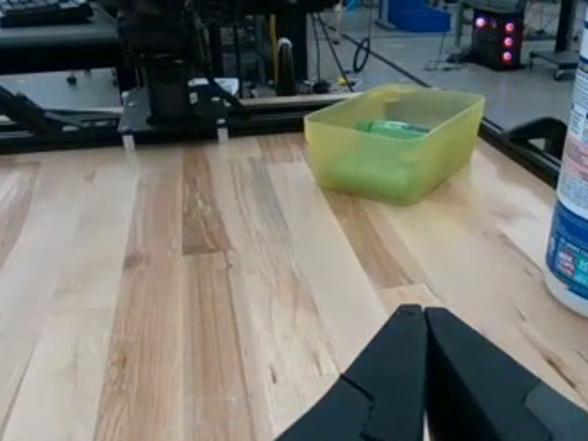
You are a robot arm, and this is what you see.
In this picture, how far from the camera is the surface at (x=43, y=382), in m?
Roughly 0.347m.
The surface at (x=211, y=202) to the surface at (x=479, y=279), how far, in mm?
268mm
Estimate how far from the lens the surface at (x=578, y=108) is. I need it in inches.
Roughly 13.5in from the viewpoint.
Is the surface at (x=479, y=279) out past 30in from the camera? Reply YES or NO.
NO
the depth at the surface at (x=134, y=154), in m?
0.698m.
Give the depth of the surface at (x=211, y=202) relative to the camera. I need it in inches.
The camera is 22.4in from the surface at (x=211, y=202).
